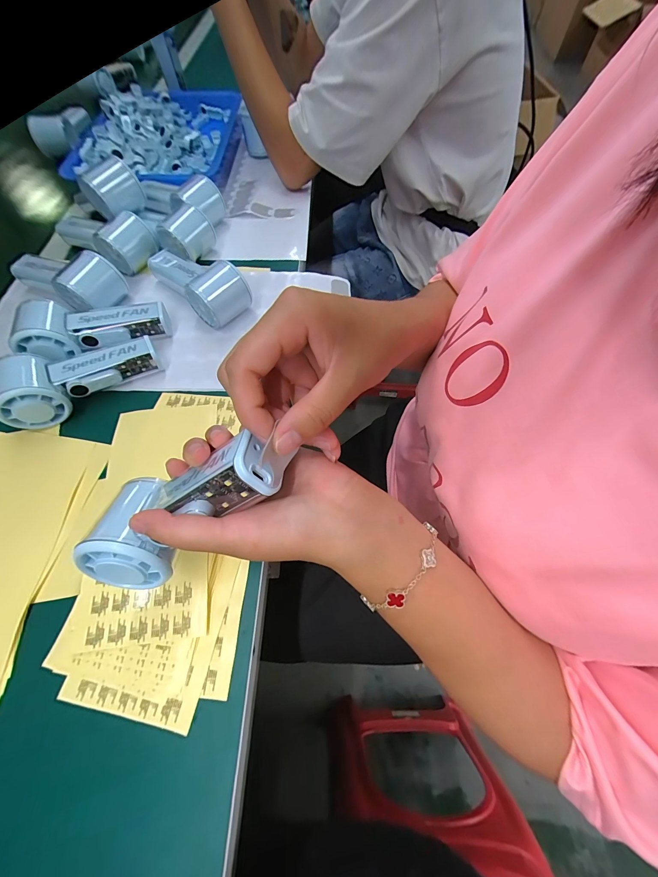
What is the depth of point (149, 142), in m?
0.55
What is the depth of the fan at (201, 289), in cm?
38.3
